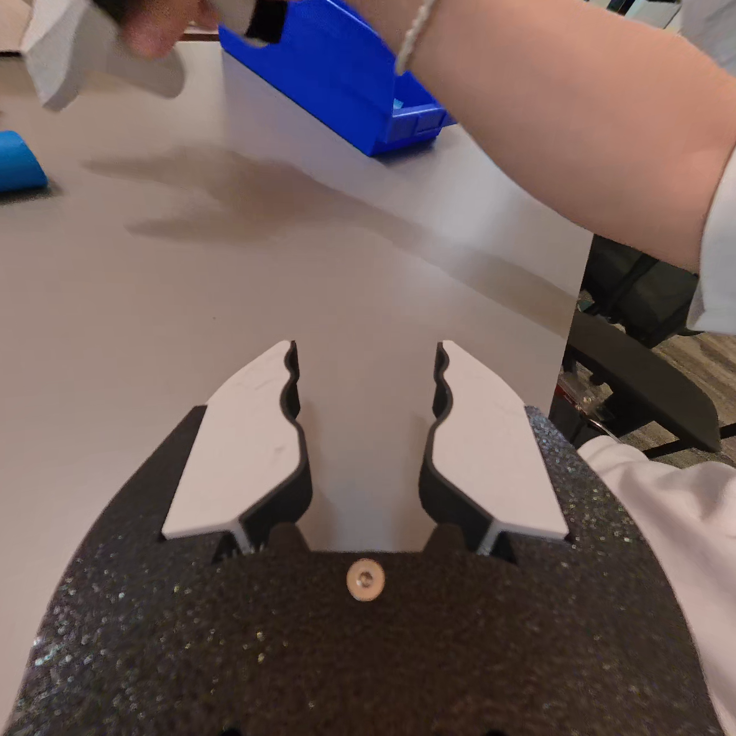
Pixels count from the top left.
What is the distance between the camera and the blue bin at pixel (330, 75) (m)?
0.345 meters

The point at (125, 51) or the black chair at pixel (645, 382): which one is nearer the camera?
the point at (125, 51)

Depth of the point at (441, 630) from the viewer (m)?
0.044 meters

